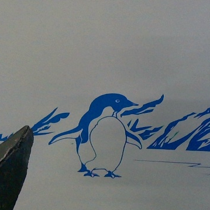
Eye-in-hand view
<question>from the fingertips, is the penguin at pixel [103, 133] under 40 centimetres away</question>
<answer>yes</answer>
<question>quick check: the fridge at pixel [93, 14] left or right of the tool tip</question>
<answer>left</answer>
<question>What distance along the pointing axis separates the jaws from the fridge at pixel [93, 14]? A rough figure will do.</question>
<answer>around 5 inches</answer>
